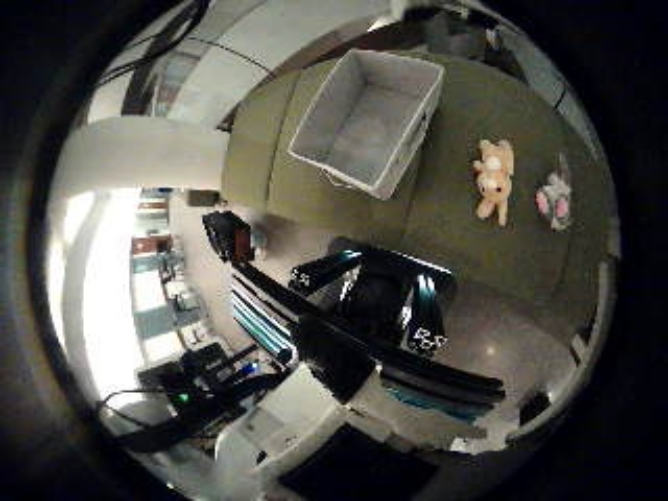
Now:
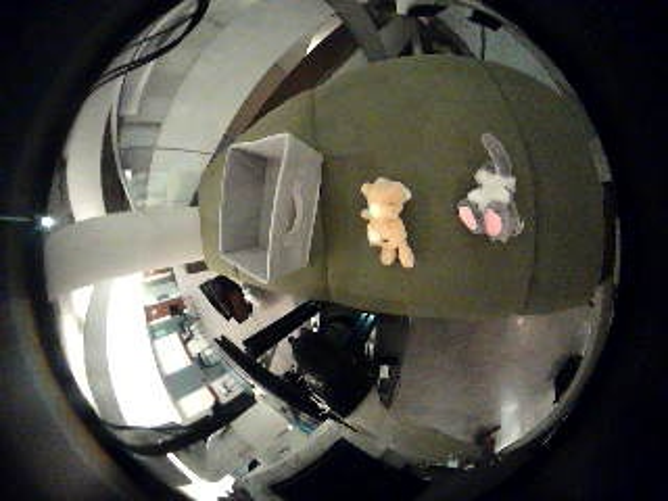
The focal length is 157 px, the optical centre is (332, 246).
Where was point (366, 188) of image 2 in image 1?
[485, 144]
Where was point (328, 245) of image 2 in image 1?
[422, 184]
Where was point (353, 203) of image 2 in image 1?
[459, 154]
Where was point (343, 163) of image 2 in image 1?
[454, 119]
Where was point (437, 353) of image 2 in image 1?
hidden
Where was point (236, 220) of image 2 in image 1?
[320, 122]
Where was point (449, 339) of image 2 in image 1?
[456, 331]
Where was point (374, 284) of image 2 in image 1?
[459, 237]
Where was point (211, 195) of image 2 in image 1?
[258, 113]
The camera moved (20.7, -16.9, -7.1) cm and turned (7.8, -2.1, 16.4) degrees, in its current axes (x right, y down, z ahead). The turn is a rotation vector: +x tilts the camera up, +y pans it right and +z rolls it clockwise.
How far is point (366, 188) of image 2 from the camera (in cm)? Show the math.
Match in image 1: (485, 144)
Lens distortion: too large to triangulate
Depth ≈ 30.6 cm
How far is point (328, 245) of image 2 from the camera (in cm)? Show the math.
Match in image 1: (422, 184)
Lens distortion: too large to triangulate
Depth ≈ 44.1 cm
